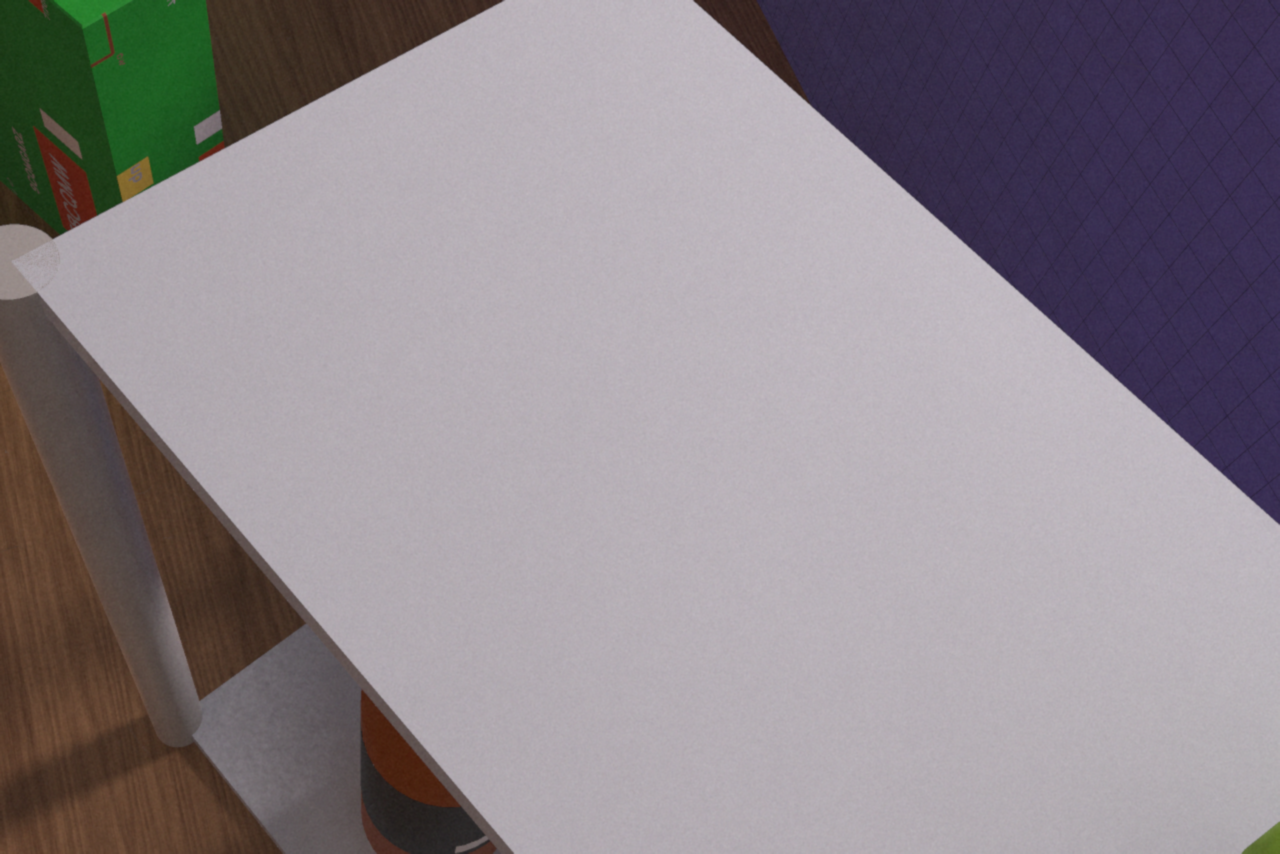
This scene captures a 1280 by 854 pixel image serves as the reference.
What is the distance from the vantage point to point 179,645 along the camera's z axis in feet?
1.62

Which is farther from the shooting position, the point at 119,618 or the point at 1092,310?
the point at 1092,310

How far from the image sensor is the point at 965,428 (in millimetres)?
317

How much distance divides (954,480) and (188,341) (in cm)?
16.7

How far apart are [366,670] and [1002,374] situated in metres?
0.16

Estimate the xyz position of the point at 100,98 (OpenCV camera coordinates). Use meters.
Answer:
(-0.205, -0.125, 0.533)

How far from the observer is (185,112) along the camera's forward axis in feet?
1.90

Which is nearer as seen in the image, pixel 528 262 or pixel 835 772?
pixel 835 772

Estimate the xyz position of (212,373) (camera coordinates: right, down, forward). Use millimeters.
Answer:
(-89, -11, 292)

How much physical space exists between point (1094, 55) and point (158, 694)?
0.44 metres

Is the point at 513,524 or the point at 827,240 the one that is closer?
the point at 513,524

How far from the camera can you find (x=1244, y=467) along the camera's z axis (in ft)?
1.77

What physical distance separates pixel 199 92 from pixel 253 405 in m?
0.33

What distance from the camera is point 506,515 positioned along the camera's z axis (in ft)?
0.94

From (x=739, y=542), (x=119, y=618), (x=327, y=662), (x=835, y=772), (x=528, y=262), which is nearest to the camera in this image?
(x=835, y=772)

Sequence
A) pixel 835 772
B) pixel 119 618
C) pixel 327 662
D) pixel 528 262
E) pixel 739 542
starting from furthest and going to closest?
pixel 327 662 > pixel 119 618 > pixel 528 262 > pixel 739 542 > pixel 835 772

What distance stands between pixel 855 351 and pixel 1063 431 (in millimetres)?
51

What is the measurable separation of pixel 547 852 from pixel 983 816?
0.280 ft

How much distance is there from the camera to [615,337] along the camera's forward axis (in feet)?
1.03

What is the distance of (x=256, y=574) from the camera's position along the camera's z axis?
60.9 cm

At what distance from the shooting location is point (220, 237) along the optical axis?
30.8 centimetres

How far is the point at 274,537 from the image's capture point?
276mm

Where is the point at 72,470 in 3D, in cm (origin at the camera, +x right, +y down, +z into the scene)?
(-14.5, 1.1, 35.8)
